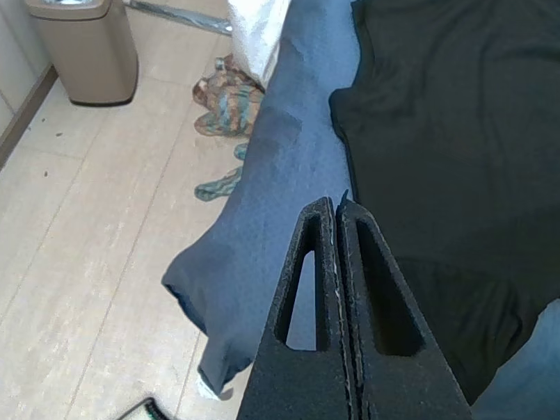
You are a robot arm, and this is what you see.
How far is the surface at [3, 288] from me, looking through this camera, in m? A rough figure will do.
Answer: approximately 0.89 m
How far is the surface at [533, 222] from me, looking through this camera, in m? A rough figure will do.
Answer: approximately 0.41 m
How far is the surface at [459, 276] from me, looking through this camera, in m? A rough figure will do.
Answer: approximately 0.40 m
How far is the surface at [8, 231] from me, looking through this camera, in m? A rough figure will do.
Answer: approximately 0.94 m
